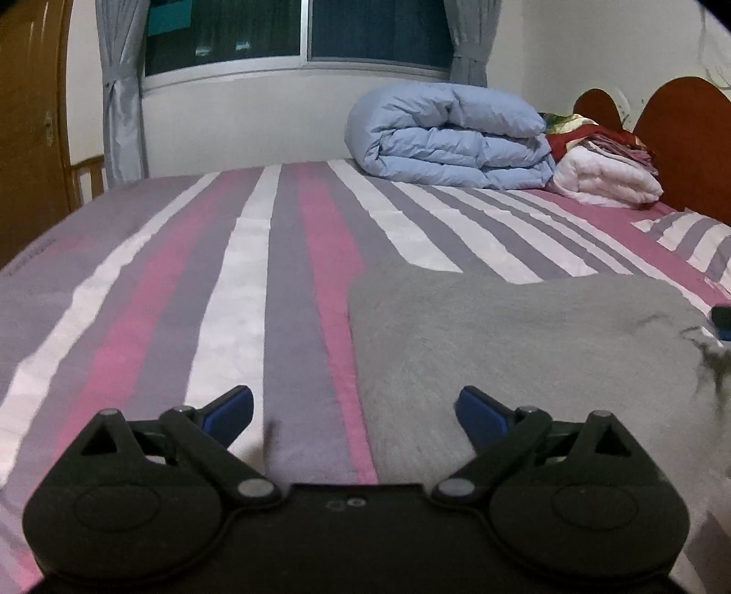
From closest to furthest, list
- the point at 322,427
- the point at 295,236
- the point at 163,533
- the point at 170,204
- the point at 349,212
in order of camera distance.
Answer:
1. the point at 163,533
2. the point at 322,427
3. the point at 295,236
4. the point at 349,212
5. the point at 170,204

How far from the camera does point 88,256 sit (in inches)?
15.78

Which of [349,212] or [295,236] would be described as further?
[349,212]

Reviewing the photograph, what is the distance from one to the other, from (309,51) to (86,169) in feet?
4.006

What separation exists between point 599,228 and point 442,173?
382 mm

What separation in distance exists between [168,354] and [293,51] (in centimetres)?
162.5

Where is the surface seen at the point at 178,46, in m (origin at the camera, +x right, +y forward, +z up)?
(-0.855, 1.071, 1.257)

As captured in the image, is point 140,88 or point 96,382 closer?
point 96,382

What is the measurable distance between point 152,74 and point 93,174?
562 mm

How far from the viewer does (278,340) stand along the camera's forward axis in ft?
0.813

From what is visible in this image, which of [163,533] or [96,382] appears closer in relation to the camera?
[163,533]

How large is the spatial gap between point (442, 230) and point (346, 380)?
31.5 centimetres

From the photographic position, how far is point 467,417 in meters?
0.131

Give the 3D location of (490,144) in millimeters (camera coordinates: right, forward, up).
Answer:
(333, 742, 424)

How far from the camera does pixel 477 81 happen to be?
53.38 inches

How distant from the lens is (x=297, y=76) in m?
1.288

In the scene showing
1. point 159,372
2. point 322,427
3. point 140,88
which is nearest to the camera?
point 322,427

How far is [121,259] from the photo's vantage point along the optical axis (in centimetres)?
38.7

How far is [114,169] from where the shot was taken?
113.0 centimetres

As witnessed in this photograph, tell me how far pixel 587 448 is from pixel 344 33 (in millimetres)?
1822

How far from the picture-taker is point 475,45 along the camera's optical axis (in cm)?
124.3

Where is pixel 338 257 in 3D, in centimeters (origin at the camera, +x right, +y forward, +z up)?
(-2.2, 36.9, 5.9)

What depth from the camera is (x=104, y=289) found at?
316 millimetres
